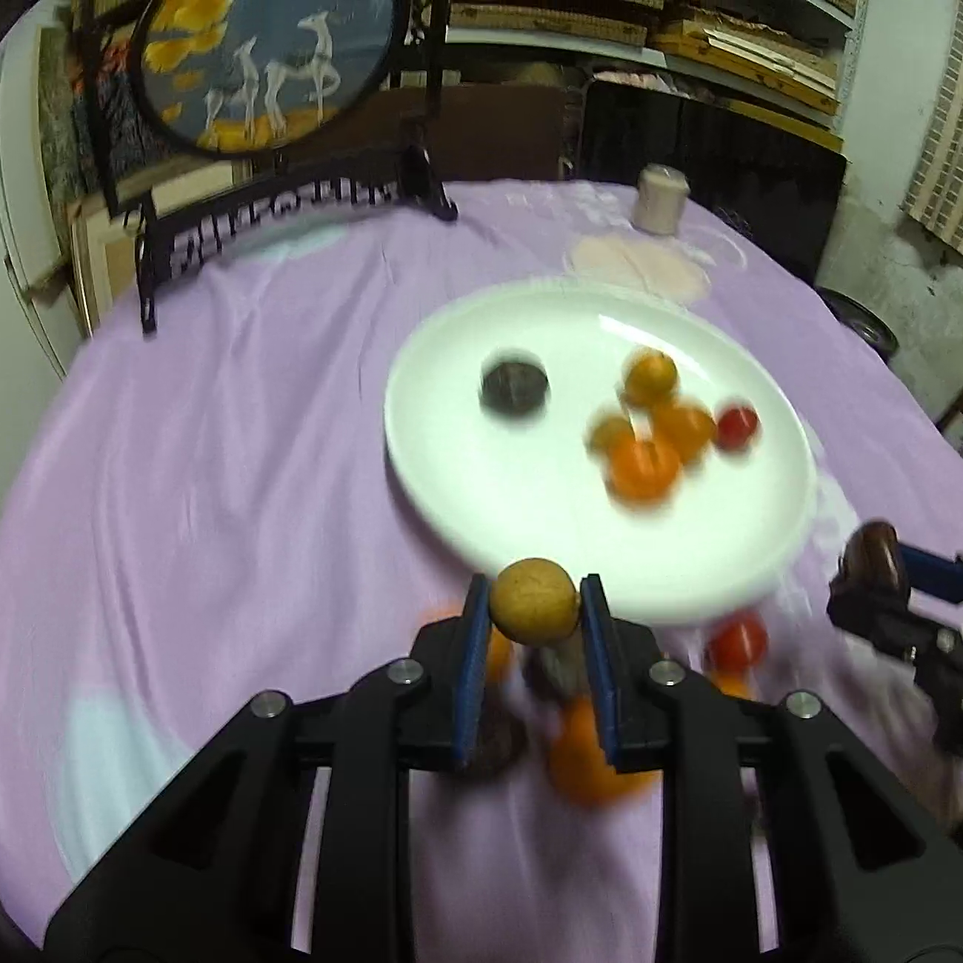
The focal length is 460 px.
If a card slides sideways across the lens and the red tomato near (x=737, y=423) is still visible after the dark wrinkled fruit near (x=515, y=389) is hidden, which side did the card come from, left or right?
left

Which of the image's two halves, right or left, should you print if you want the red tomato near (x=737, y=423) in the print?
right

